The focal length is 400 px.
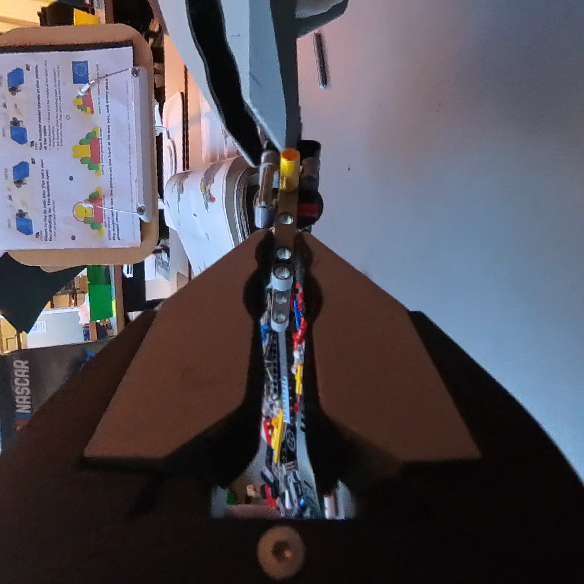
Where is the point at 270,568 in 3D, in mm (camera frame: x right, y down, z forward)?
(-3, 35, 53)

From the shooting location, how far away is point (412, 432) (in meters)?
0.070

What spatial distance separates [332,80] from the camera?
0.257 meters

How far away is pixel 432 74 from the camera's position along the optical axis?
0.187m

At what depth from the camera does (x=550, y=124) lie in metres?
0.143

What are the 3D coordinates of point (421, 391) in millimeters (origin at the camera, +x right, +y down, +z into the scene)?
(24, 18, 77)

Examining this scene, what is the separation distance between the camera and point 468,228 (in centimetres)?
17.8

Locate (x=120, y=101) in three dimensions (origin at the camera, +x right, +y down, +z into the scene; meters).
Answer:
(-0.246, -0.274, 0.554)

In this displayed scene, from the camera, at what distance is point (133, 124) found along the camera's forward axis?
55.6cm

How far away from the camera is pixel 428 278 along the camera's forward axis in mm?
201

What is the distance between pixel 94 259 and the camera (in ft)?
1.933

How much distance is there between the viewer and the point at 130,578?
4.9cm
